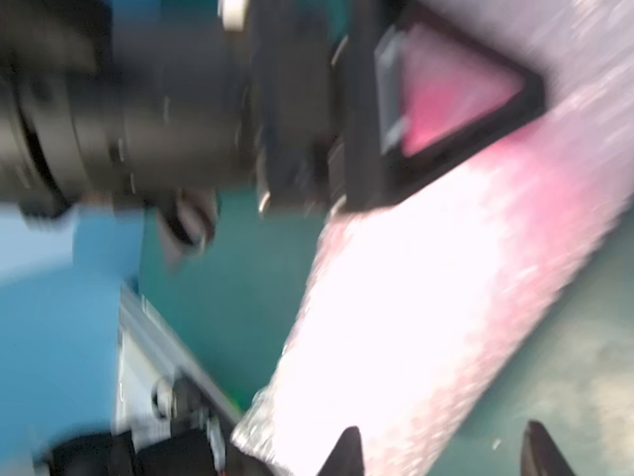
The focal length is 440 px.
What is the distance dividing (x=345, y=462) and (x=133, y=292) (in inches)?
25.45

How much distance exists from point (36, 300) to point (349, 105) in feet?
2.226

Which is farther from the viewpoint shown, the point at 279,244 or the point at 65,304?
the point at 65,304

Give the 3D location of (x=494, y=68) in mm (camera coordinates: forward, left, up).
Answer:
(136, -59, 53)

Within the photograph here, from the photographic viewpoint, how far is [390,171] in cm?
12.2

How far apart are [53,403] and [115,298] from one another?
6.38 inches

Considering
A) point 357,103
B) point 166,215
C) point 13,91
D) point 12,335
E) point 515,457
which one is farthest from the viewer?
point 12,335

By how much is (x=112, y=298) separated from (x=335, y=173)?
66.8 cm

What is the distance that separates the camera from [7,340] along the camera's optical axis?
695mm

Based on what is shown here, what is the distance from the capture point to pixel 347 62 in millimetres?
124

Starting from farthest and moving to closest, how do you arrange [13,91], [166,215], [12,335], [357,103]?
[12,335] > [166,215] > [13,91] > [357,103]

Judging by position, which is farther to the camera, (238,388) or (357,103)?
(238,388)

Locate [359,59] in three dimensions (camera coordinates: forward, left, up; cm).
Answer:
(12.1, -1.2, 4.6)

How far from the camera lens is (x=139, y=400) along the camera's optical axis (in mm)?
672

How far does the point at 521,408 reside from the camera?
0.718 ft

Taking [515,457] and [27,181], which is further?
[515,457]

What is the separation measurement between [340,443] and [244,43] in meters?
0.111

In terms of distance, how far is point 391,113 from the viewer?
0.122 metres

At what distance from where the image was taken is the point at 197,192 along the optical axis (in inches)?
7.00

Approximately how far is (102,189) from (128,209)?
0.016 metres

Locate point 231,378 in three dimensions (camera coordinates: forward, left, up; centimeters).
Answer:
(46.7, 7.3, -12.3)

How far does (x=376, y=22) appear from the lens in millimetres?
119

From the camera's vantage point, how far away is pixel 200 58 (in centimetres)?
14.6
